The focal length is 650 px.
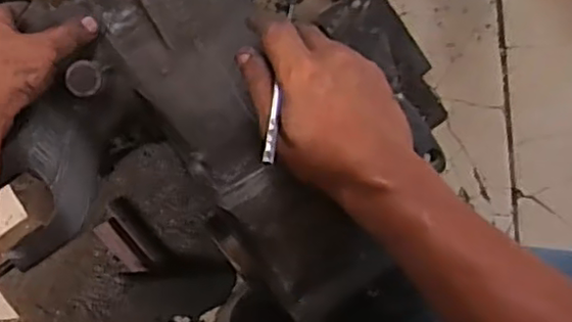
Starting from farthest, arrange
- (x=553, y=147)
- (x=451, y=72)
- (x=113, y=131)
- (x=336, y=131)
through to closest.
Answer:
(x=553, y=147), (x=451, y=72), (x=113, y=131), (x=336, y=131)

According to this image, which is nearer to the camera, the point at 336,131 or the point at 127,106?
the point at 336,131

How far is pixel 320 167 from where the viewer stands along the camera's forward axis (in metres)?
0.43

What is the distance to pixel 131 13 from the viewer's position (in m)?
0.50

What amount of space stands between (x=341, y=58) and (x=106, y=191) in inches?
11.54

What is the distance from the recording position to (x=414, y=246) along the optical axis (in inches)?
16.19

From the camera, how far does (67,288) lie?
0.61 metres

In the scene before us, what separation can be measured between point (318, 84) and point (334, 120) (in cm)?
2.6

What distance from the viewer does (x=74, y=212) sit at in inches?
17.30

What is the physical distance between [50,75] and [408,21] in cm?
45.1

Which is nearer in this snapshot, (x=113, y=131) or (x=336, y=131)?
(x=336, y=131)

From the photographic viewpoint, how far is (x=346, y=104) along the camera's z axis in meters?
0.44

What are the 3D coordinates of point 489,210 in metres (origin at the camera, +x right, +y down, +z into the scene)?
(0.225, 0.055, 0.795)

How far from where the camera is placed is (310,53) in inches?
17.36

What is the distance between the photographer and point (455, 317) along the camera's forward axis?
40.7 cm

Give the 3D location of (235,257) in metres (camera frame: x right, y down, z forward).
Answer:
(-0.040, 0.073, 0.500)

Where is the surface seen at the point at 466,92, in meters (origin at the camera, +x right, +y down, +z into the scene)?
(0.199, -0.078, 0.789)

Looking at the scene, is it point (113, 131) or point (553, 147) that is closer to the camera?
point (113, 131)

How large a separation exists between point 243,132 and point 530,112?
1.691 ft

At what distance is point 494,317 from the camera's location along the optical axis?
38.7 cm

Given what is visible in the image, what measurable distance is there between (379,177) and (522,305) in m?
0.10

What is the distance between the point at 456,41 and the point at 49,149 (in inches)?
20.19

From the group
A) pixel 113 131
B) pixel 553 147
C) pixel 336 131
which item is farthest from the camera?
pixel 553 147
